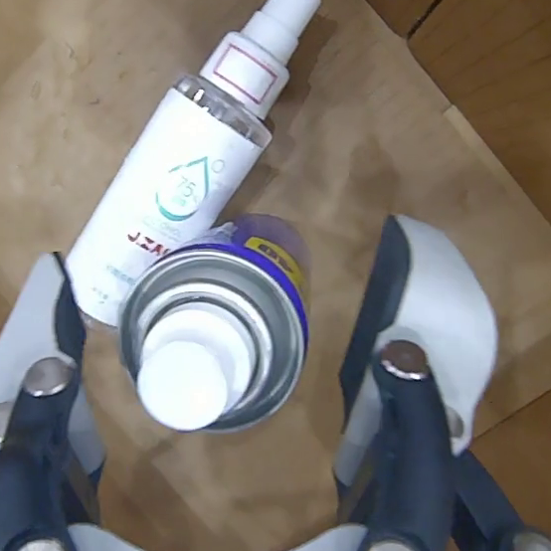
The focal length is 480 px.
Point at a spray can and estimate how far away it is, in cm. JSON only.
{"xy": [216, 316], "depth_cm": 9.1}
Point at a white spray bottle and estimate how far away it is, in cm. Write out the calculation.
Position in the image: (202, 138)
Edges: (150, 120), (241, 181)
Size in the image = √((241 - 150)² + (181 - 120)²) = 110 px
Real size ≈ 3.5 cm
Distance = focal length × real size / size in the image = 480 × 3.5 / 110 = 15.3 cm
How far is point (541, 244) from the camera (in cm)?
18.0
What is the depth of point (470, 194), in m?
0.182
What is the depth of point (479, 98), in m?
0.149
